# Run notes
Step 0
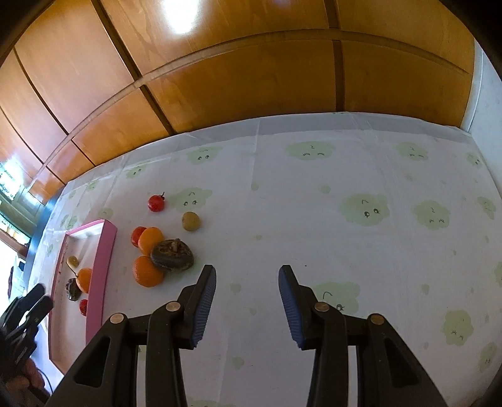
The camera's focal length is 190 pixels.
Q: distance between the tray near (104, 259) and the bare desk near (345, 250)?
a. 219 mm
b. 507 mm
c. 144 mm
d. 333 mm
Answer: d
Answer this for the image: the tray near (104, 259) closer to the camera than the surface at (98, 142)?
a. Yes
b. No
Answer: a
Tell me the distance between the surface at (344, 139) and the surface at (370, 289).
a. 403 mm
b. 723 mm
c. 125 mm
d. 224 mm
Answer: d
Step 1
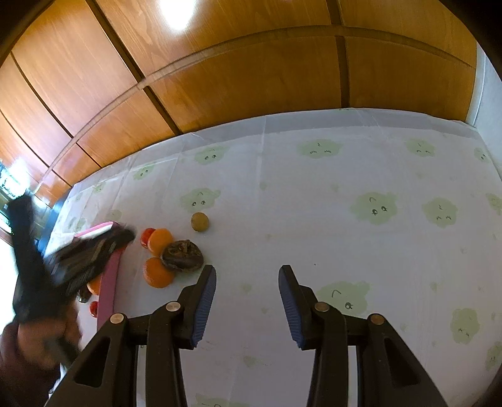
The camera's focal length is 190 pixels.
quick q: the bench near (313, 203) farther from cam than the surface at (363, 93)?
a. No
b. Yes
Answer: a
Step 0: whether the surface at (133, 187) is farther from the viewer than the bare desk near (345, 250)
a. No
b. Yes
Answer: b
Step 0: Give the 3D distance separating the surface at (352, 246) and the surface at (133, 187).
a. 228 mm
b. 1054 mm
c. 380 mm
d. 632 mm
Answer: c
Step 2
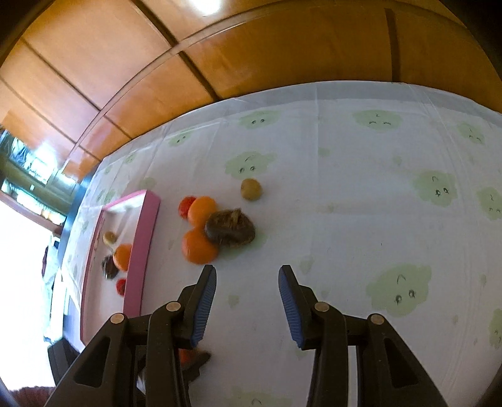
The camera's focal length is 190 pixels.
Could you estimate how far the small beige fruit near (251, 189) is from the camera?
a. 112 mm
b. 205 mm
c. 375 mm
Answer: b
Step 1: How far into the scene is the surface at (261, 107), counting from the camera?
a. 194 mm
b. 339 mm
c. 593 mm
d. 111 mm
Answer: b
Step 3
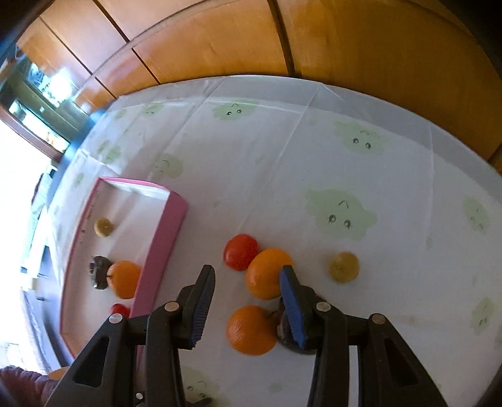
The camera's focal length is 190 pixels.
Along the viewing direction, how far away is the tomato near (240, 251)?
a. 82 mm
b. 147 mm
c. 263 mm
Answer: b
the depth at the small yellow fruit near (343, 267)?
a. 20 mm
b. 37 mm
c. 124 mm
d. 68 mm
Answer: c
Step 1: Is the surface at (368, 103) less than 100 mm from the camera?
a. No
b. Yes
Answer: a
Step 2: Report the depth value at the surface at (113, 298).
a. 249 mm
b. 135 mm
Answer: a
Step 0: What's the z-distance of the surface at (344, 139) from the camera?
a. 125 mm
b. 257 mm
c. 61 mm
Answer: b
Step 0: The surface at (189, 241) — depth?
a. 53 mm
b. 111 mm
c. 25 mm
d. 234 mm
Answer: d
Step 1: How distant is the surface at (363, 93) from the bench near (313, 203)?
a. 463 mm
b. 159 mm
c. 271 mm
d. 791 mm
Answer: c
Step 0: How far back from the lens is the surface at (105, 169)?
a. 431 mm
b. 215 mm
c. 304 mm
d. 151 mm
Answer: a
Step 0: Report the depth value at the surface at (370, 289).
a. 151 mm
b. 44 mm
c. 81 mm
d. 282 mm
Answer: a
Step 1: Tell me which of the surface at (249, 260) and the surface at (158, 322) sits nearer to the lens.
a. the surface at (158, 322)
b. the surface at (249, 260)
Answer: a
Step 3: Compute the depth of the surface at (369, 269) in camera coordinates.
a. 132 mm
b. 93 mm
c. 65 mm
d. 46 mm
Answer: a
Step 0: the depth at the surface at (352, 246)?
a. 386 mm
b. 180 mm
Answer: b
